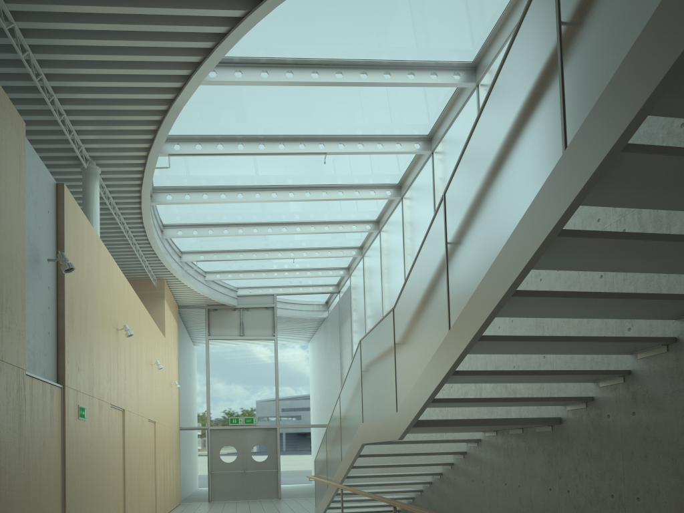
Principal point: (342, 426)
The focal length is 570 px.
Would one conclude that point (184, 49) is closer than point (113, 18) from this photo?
No

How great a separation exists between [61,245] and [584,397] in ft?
17.2

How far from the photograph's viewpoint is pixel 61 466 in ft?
18.3

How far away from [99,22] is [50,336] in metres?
2.87

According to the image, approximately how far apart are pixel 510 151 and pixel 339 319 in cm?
1422

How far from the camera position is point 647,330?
4.21m

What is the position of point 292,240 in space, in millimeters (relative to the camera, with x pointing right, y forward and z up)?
(-1120, 12951, 4235)

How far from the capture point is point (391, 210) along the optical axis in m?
11.2

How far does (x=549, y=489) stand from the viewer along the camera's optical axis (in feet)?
18.4

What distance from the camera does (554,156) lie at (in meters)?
2.60

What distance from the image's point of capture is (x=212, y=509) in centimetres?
1403

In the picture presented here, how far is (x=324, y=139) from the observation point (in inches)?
335

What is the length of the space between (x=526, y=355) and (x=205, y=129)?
553 centimetres

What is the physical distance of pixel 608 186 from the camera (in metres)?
2.56

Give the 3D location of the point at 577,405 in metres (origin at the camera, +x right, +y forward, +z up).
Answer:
(2.11, 5.10, 0.19)

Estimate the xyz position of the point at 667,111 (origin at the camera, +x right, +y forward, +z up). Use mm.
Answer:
(1304, 2272, 1259)

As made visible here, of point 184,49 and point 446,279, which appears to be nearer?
point 446,279

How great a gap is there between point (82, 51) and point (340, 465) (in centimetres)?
564

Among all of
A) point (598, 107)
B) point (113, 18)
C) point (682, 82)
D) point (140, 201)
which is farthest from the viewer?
point (140, 201)

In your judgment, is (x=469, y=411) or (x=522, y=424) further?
(x=469, y=411)

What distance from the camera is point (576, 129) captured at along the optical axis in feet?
7.97

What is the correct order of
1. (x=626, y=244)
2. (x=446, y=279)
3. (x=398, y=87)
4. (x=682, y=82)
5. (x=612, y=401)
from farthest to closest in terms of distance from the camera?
(x=398, y=87), (x=612, y=401), (x=446, y=279), (x=626, y=244), (x=682, y=82)

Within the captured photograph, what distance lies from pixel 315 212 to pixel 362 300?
10.1 ft
